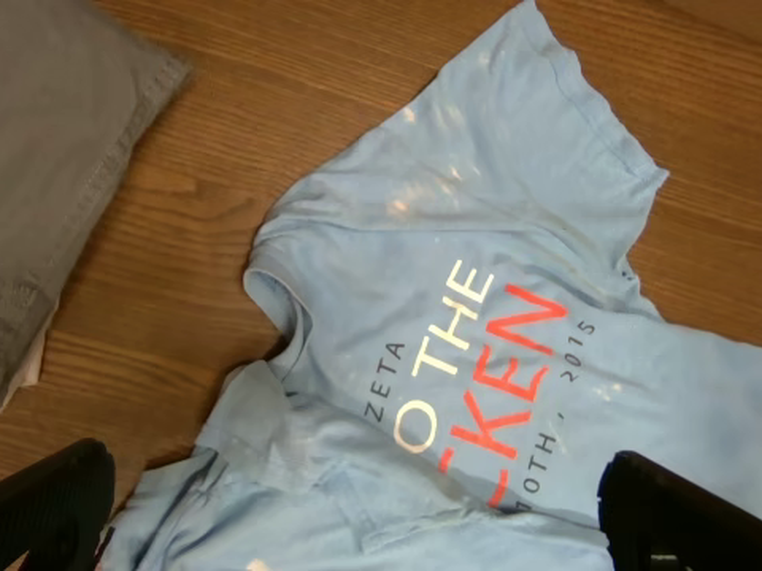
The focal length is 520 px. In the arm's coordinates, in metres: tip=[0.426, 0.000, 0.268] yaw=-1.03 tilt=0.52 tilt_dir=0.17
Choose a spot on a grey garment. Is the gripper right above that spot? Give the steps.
Grey garment: at (11, 92)
Spot straight below the gripper: (279, 344)
Gap right in the picture ≈ -0.144 m
Gap up in the picture ≈ 0.137 m
Picture right, in the arm's axes = (cos(yaw), sin(yaw)) = (cos(-1.03), sin(-1.03)) = (0.515, -0.857)
Picture up, in the arm's axes = (-sin(yaw), cos(yaw)) = (0.857, 0.515)
Move = gap right × picture right + gap up × picture up = -0.144 × (0.515, -0.857) + 0.137 × (0.857, 0.515) = (0.043, 0.194) m
Goal = tip + move = (0.426, 0.000) + (0.043, 0.194) = (0.469, 0.194) m
Length of the move = √(0.043² + 0.194²) = 0.199 m
Lined up (within 0.02 m)? 0.199 ≥ 0.02, so no
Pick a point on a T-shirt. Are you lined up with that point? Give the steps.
T-shirt: at (442, 279)
Spot straight below the gripper: (279, 344)
Gap right in the picture ≈ 0.117 m
Gap up in the picture ≈ 0.047 m
Picture right, in the arm's axes = (cos(yaw), sin(yaw)) = (cos(-1.03), sin(-1.03)) = (0.515, -0.857)
Picture up, in the arm's axes = (-sin(yaw), cos(yaw)) = (0.857, 0.515)
Move = gap right × picture right + gap up × picture up = 0.117 × (0.515, -0.857) + 0.047 × (0.857, 0.515) = (0.101, -0.076) m
Goal = tip + move = (0.426, 0.000) + (0.101, -0.076) = (0.527, -0.076) m
Length of the move = √(0.101² + (-0.076)²) = 0.126 m
Lined up (within 0.02 m)? 0.126 ≥ 0.02, so no
